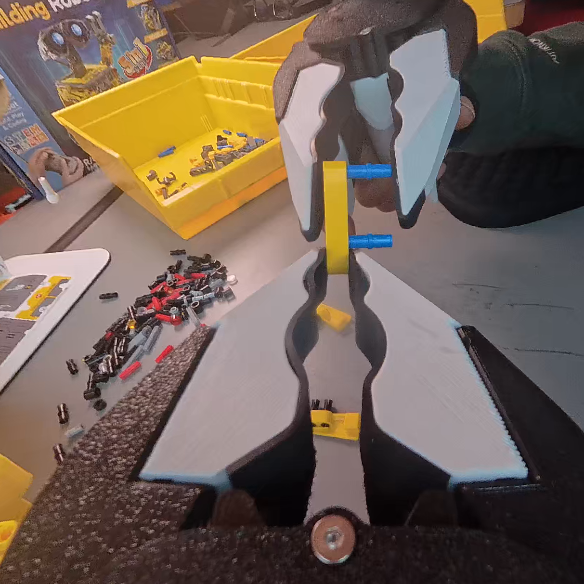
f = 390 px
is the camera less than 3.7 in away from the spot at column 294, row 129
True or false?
False.

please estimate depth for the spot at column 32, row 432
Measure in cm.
30.0

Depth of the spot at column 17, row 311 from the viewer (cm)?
40.5

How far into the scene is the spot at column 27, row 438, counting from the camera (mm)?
297

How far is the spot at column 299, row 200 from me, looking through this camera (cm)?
15.0

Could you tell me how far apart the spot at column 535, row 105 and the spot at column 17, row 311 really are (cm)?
47.4

